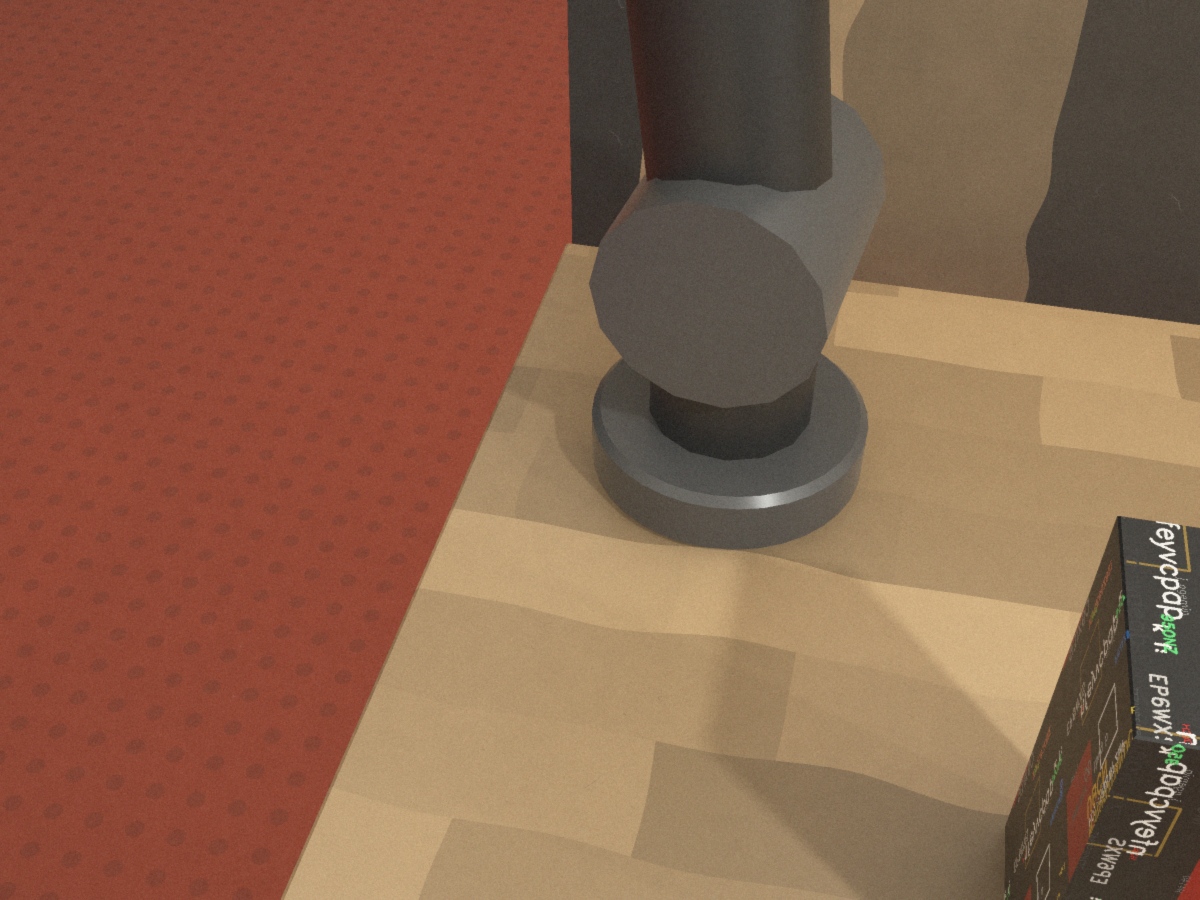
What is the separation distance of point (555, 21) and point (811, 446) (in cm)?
250.4

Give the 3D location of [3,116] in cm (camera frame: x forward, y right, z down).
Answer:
(268.2, -116.4, -65.1)

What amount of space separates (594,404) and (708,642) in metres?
0.14

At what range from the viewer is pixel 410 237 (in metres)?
2.37

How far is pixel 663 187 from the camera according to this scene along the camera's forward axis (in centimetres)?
55.9

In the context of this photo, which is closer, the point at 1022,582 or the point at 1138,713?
the point at 1138,713

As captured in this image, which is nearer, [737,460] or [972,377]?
[737,460]

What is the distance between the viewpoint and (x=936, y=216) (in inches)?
32.81

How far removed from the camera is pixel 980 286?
33.83 inches

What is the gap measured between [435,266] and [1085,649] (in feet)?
6.41

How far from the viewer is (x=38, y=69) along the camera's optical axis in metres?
2.82

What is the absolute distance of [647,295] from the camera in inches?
22.74

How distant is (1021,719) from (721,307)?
21.6 centimetres

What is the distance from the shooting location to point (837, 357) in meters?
0.76

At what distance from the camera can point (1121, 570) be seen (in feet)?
1.34

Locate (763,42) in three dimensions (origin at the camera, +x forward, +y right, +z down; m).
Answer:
(0.512, 0.061, -0.152)

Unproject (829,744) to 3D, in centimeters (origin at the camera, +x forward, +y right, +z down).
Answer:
(57.3, 9.6, 12.3)

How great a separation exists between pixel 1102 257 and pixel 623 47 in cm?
31.3

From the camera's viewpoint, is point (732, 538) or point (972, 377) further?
point (972, 377)

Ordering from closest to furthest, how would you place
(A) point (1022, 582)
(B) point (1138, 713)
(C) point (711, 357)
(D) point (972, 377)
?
(B) point (1138, 713), (C) point (711, 357), (A) point (1022, 582), (D) point (972, 377)

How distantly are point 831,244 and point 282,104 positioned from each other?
7.700 feet

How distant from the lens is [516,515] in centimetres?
67.1

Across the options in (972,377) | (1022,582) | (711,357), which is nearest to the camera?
(711,357)
